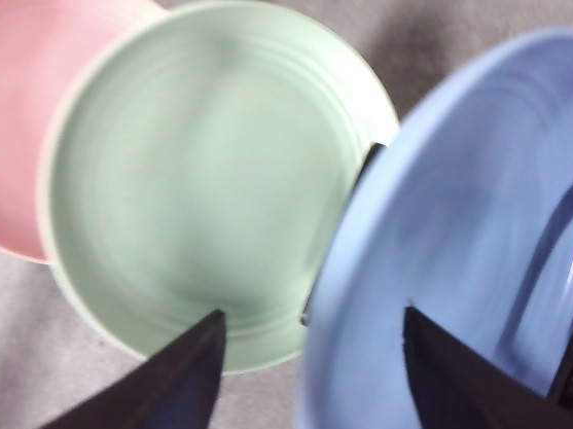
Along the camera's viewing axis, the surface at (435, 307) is 17 cm out.
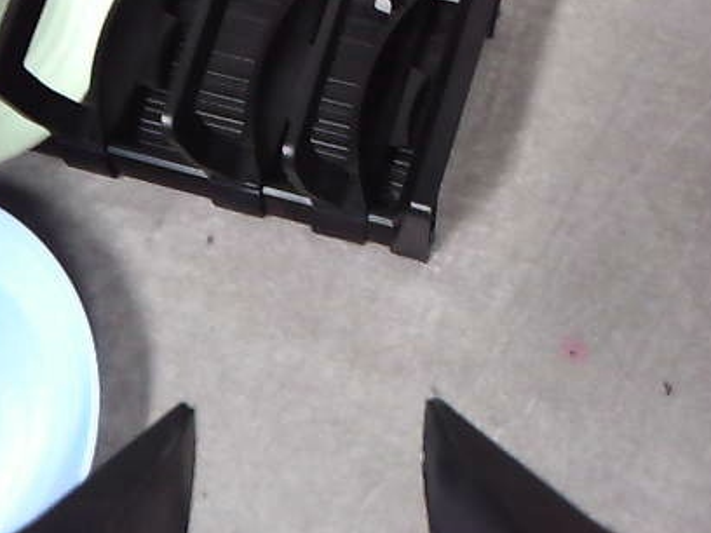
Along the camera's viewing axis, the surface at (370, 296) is 33 cm out.
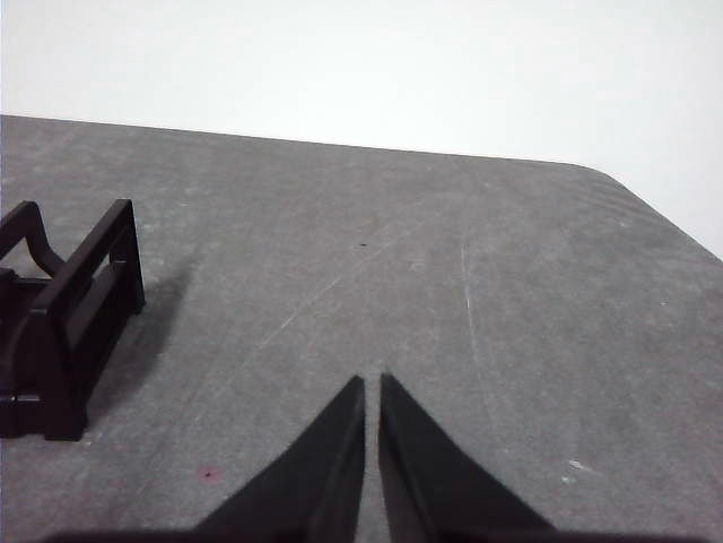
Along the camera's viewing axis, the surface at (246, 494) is 7 cm out.
